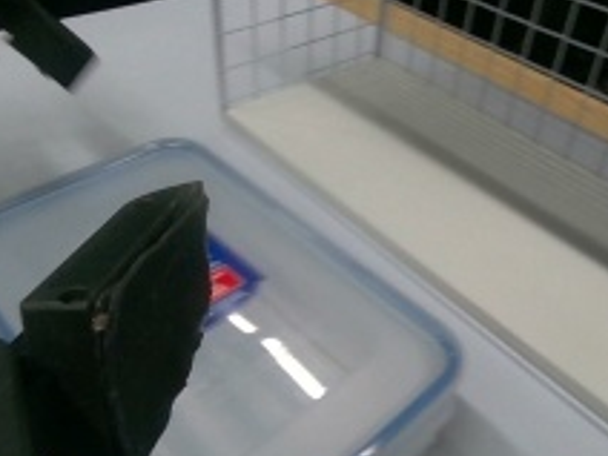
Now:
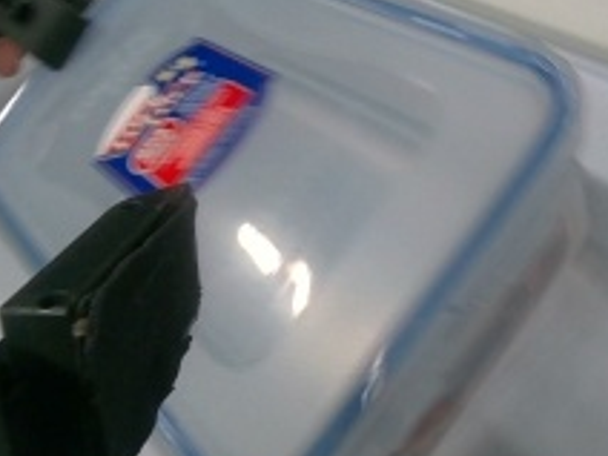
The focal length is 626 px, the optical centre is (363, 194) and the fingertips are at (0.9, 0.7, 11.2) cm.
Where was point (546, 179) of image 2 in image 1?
[440, 401]
